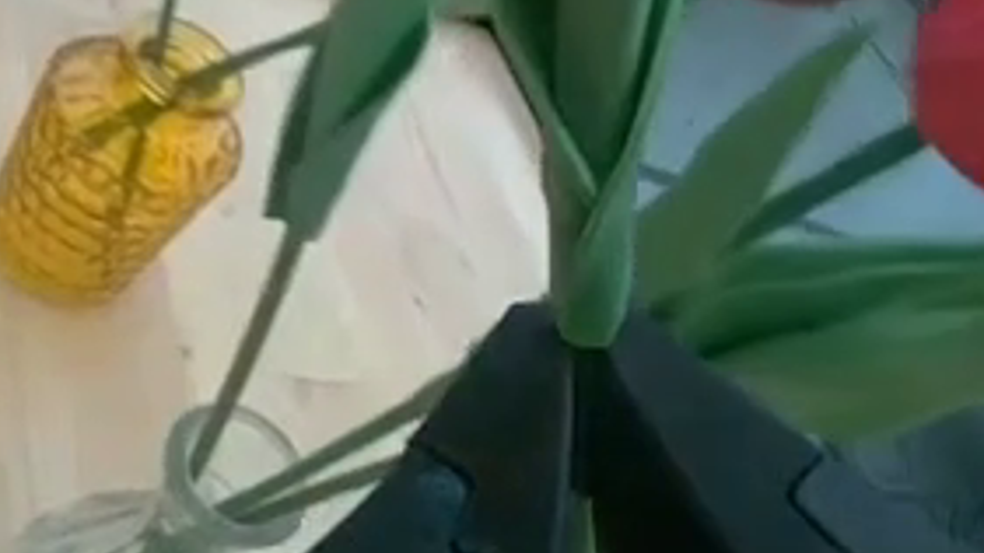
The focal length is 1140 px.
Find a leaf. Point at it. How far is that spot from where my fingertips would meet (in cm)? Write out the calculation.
Where the fingertips would meet: at (585, 338), depth ≈ 10.9 cm
Leaf: at (863, 379), depth ≈ 16.2 cm
Ahead = object depth - fingertip depth = 16.2 - 10.9 = 5.3 cm
Right of the fingertips ≈ 4.5 cm
Down from the fingertips ≈ 1.5 cm
Straight-line distance = √(ahead² + right² + down²) = √(5.3² + 4.5² + 1.5²) = 7.1 cm
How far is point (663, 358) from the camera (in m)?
0.090
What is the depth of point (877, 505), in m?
0.067
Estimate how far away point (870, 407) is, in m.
0.160
